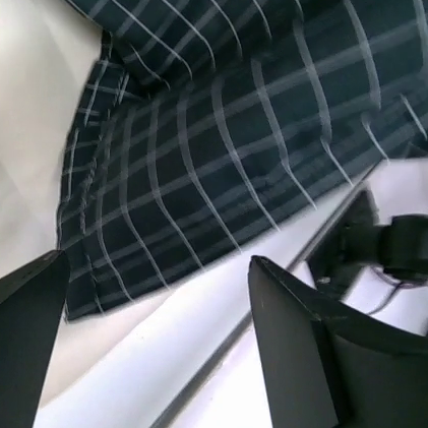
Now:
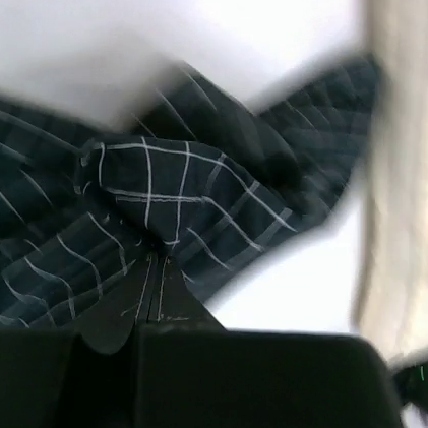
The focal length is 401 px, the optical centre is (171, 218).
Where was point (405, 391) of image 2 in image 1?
[347, 255]
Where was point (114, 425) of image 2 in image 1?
on the gripper
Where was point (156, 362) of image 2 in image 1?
on the gripper
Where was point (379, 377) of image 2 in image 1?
on the gripper
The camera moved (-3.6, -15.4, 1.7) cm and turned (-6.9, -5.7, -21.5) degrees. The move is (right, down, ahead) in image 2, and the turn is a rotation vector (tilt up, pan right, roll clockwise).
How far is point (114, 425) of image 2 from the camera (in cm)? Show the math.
In image 1: it moves with the camera, so can't triangulate
Depth by eye ≈ 6.3 cm
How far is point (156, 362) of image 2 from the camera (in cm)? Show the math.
In image 1: it moves with the camera, so can't triangulate
Depth by eye ≈ 3.3 cm
